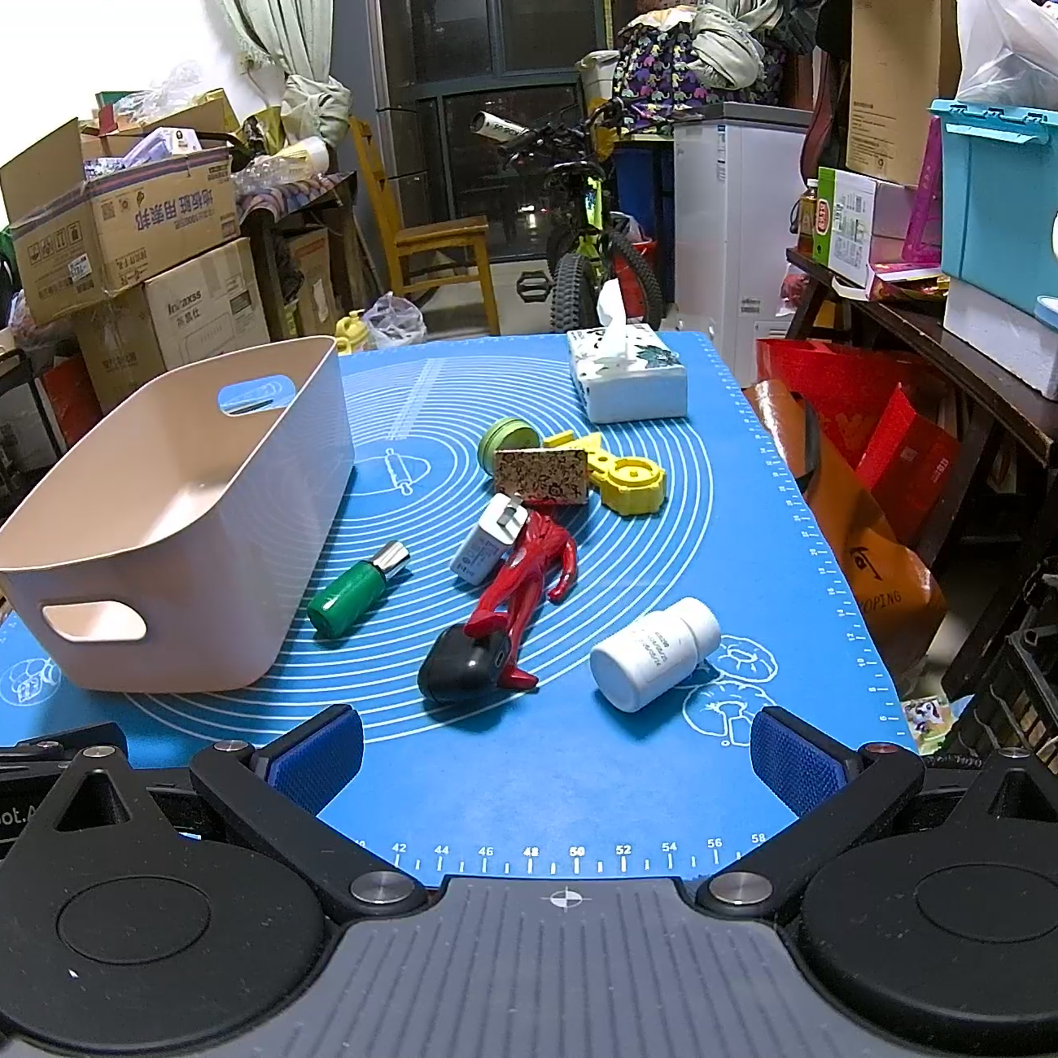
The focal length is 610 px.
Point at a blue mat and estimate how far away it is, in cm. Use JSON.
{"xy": [732, 557], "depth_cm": 38.7}
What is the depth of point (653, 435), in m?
0.521
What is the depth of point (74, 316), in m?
0.854
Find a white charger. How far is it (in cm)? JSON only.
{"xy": [483, 545], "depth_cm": 35.5}
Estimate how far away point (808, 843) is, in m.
0.066
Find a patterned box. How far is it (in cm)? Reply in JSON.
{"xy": [540, 474], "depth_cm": 39.2}
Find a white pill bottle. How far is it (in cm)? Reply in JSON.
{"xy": [655, 653], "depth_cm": 28.2}
